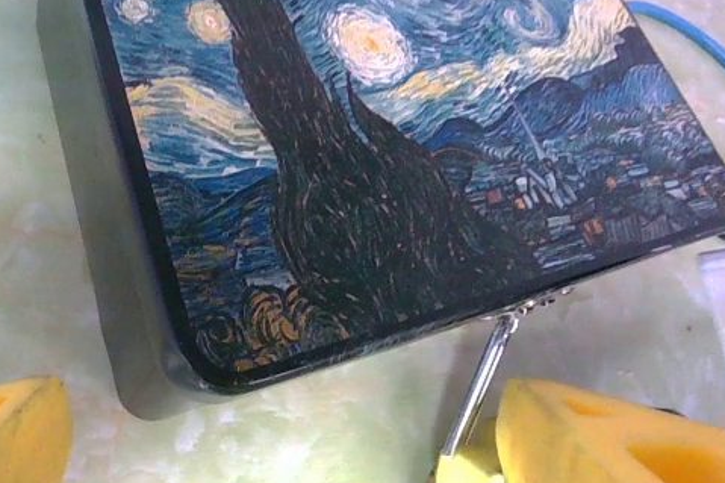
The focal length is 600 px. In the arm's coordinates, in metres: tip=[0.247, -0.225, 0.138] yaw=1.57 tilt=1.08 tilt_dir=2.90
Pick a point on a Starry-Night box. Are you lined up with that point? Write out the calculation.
Starry-Night box: at (370, 112)
Going straight down, the gripper lands at: (210, 407)
Offset right in the image: about 0.042 m
Offset up in the image: about 0.087 m
Image right, in the arm's axes = (cos(yaw), sin(yaw)) = (cos(1.57), sin(1.57)) = (0.001, 1.000)
Image up, in the arm's axes = (-sin(yaw), cos(yaw)) = (-1.000, 0.001)
Move = offset right * image right + offset up * image up = 0.042 * (0.001, 1.000) + 0.087 * (-1.000, 0.001) = (-0.087, 0.042) m
New position = tip + move = (0.247, -0.225) + (-0.087, 0.042) = (0.160, -0.183) m
Distance to move = sqrt((-0.087)^2 + 0.042^2) = 0.097 m
Lined up (within 0.02 m)? 0.097 >= 0.02, so no
